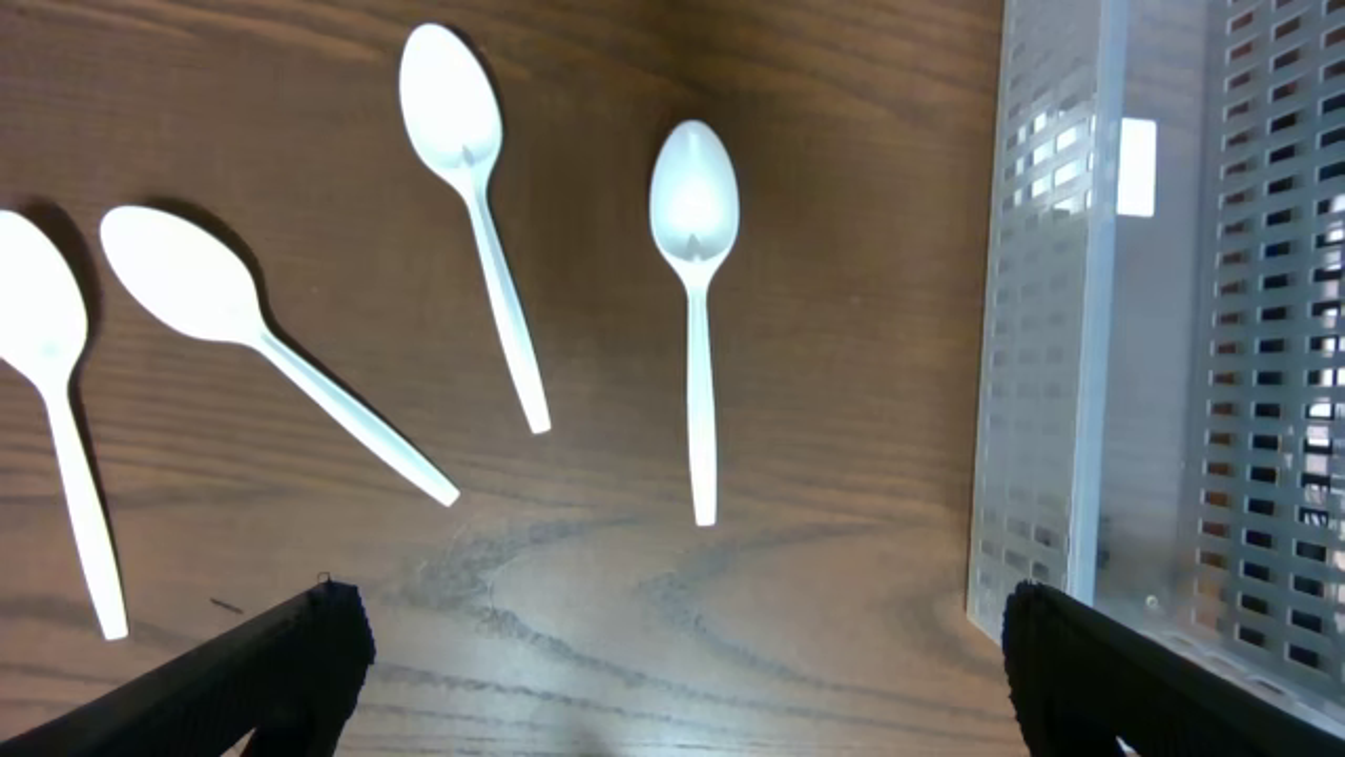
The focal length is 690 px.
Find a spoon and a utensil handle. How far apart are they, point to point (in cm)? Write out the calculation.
Spoon: at (183, 274), depth: about 26.8 cm
Utensil handle: at (358, 419), depth: about 28.0 cm
Offset across the image: about 8.7 cm
Depth offset = 28.0 - 26.8 = 1.2 cm
Distance = sqrt(offset across the image^2 + depth offset^2) = sqrt(8.7^2 + 1.2^2) = 8.8 cm
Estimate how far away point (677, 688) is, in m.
0.29
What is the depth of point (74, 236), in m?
0.27
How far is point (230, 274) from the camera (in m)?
0.27
